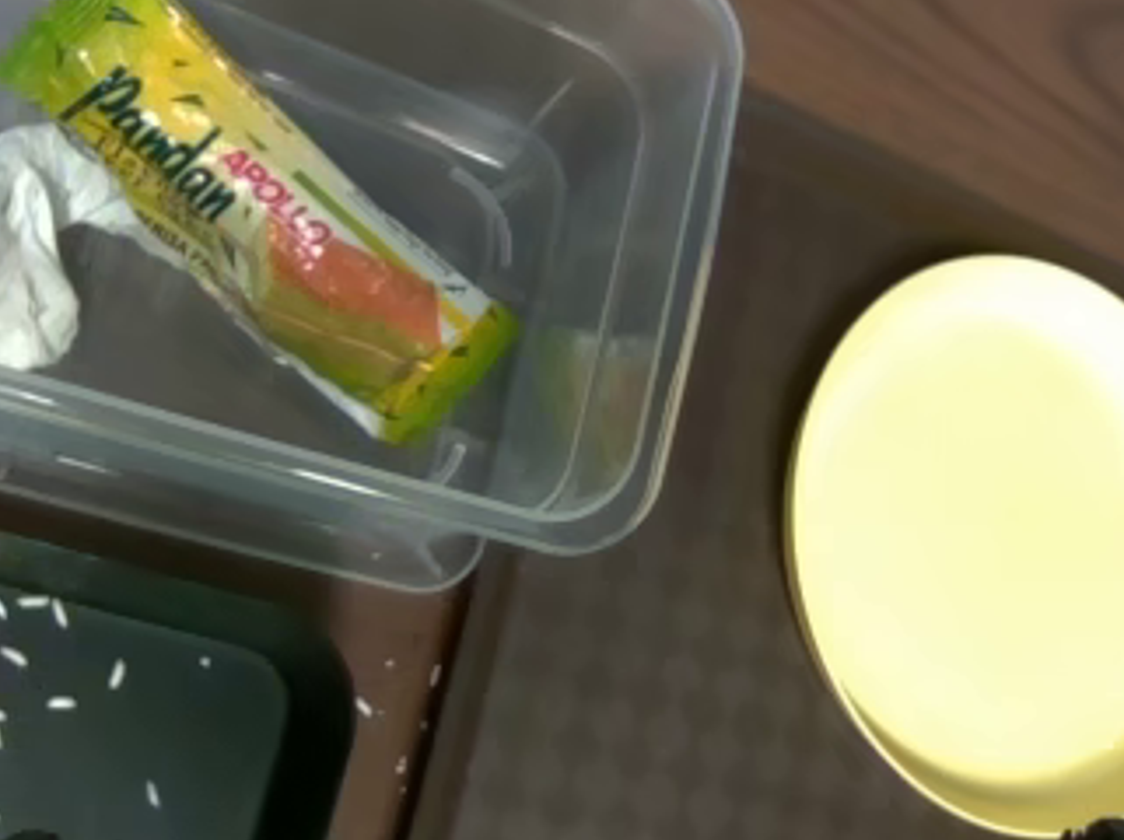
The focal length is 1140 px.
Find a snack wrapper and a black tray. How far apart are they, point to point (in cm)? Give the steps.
Snack wrapper: at (330, 285), depth: about 29.7 cm
Black tray: at (222, 726), depth: about 28.7 cm
Offset across the image: about 11.6 cm
Depth offset = 29.7 - 28.7 = 1.0 cm
Total distance = sqrt(offset across the image^2 + depth offset^2) = sqrt(11.6^2 + 1.0^2) = 11.6 cm
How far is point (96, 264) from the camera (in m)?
0.283
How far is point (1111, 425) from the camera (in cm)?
40.6
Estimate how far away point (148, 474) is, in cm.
28.0
